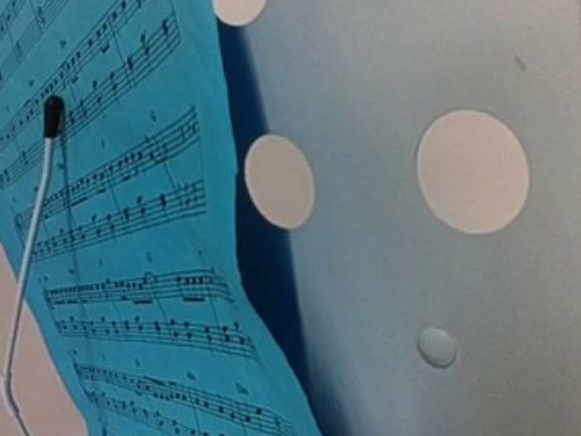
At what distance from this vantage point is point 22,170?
210mm

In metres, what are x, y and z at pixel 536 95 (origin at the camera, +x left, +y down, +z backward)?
(-0.035, -0.018, -0.074)

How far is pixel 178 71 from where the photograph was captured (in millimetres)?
123

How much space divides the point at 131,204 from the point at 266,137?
0.059m

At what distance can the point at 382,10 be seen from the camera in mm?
87

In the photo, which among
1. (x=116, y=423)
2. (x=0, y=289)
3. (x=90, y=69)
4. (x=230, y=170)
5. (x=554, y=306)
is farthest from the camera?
(x=0, y=289)

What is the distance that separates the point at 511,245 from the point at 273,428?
83 mm

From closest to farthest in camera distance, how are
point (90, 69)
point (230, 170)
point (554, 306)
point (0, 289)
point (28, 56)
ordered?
point (554, 306)
point (230, 170)
point (90, 69)
point (28, 56)
point (0, 289)

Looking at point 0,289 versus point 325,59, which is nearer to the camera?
point 325,59

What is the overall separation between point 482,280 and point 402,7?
46 mm

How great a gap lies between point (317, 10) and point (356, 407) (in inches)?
3.25

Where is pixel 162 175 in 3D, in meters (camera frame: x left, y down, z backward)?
(0.032, -0.011, -0.139)

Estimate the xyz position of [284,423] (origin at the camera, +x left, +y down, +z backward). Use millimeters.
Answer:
(1, 51, -133)

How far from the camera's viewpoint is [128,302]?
177 millimetres

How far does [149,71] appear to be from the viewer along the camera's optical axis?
0.428 feet

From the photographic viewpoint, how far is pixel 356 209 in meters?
0.103

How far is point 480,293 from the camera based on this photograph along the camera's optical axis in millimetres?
90

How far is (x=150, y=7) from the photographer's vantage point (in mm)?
123

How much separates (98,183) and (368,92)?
102 mm

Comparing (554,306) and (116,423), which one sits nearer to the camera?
(554,306)

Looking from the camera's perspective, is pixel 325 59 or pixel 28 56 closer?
pixel 325 59

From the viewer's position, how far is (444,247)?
92 millimetres
